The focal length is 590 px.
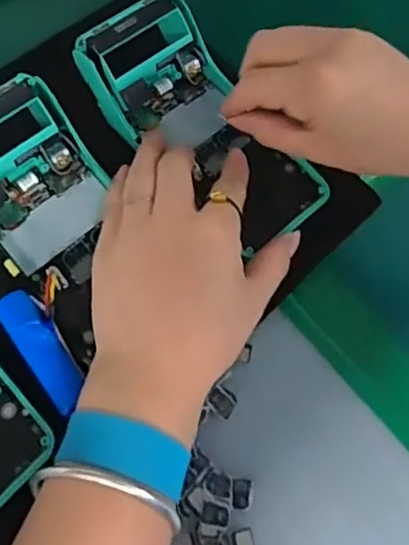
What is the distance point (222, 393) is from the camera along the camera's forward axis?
36.2 centimetres

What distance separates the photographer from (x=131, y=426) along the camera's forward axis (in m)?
0.277

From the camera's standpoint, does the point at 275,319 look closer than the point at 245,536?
No

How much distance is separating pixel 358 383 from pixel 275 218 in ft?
0.377

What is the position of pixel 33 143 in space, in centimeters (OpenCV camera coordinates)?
(-9.8, -7.4, 33.1)

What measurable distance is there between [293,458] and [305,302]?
88 millimetres

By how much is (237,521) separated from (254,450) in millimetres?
35

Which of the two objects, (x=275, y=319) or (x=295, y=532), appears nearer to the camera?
(x=295, y=532)

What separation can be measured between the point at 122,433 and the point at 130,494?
2.5cm

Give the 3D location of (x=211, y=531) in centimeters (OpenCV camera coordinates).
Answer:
(0.4, 12.9, 34.1)

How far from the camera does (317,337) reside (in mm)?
382

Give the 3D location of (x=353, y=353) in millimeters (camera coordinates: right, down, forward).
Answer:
(93, 47, 383)

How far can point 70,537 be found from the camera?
24.5cm

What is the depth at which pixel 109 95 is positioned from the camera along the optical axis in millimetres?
350

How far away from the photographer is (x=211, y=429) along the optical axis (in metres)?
0.356

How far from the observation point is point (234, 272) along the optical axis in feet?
1.013

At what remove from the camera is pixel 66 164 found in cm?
34.8

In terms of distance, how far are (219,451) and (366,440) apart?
3.24 inches

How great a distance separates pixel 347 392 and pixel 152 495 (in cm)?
14.5

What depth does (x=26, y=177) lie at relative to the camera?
341 mm
